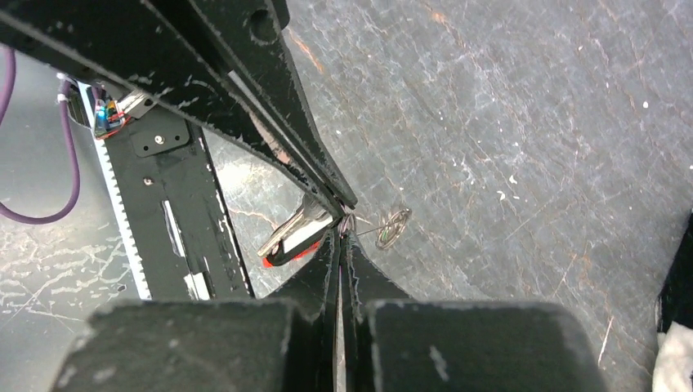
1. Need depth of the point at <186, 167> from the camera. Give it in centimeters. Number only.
43.4
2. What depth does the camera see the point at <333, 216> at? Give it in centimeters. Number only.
14.7
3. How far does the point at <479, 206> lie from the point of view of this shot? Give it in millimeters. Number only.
440
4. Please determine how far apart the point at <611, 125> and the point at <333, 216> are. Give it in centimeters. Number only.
47.2
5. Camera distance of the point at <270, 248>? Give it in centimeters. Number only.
16.7
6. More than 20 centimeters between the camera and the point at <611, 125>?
Yes
